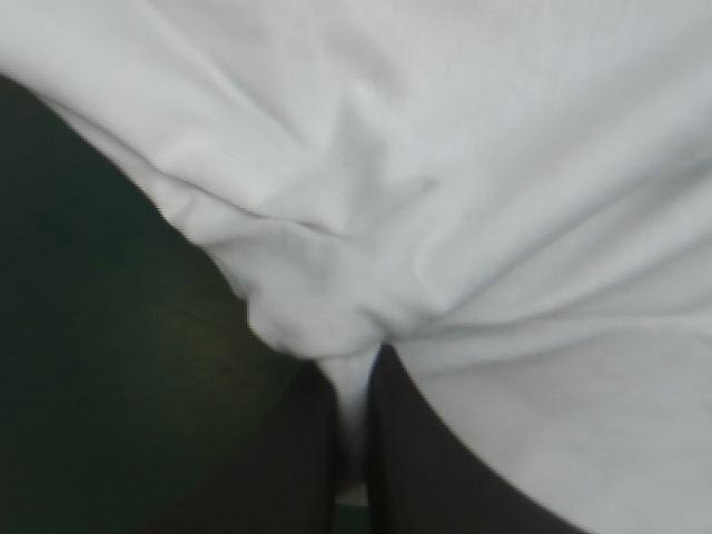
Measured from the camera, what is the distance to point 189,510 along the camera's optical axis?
2.44 inches

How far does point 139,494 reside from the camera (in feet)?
0.64

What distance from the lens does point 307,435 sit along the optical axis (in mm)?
81

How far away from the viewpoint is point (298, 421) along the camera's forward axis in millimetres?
85

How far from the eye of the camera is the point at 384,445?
80 mm

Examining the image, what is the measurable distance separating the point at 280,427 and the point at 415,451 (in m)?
0.02

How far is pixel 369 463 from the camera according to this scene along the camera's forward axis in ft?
0.33

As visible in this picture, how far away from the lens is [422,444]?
7.9 cm

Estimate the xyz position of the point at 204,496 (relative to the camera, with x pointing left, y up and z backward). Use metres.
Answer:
(0.017, -0.030, -0.066)

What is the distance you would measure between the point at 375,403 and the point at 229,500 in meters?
0.03

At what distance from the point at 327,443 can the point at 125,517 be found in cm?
15.4

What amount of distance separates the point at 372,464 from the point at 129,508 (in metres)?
0.14

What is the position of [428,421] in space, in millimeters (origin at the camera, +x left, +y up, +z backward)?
(-12, -28, -85)

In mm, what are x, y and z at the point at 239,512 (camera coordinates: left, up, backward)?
(12, -30, -62)

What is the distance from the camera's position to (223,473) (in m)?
0.07

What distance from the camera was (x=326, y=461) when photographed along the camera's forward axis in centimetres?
7.6
